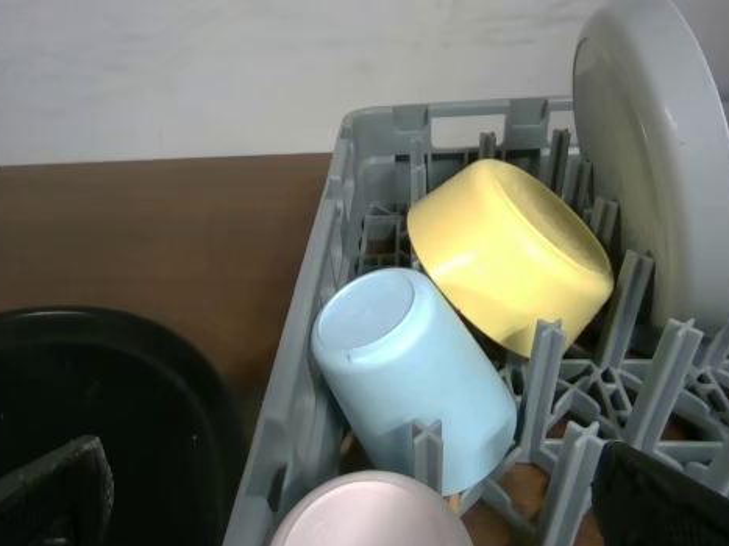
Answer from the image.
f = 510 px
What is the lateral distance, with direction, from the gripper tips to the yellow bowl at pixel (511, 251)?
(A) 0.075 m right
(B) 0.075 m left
(A)
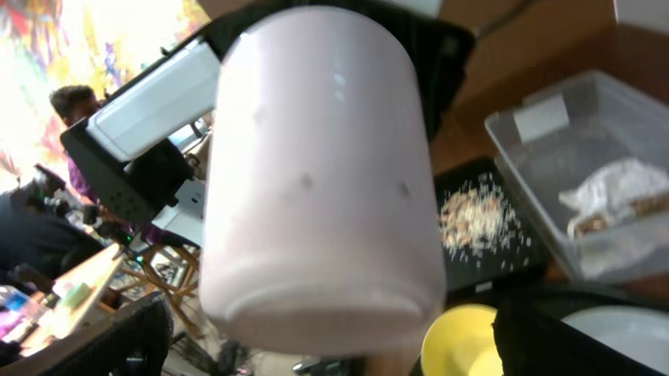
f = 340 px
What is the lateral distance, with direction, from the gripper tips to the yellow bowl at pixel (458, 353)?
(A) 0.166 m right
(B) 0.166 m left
(A)
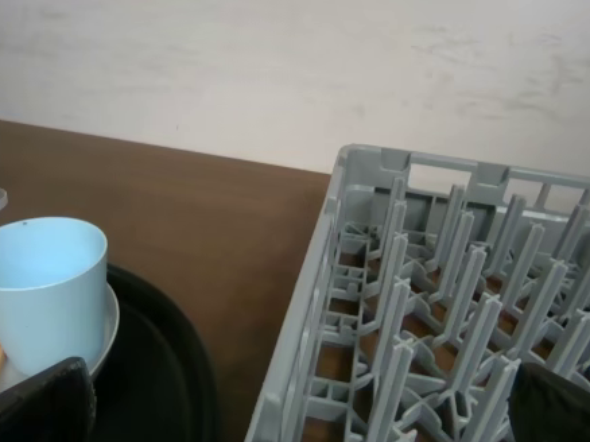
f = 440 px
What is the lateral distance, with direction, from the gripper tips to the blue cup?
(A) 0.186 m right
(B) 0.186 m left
(B)
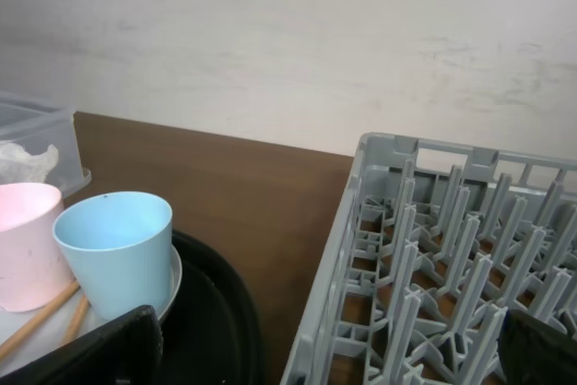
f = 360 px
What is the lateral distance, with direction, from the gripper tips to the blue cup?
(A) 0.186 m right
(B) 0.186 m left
(B)
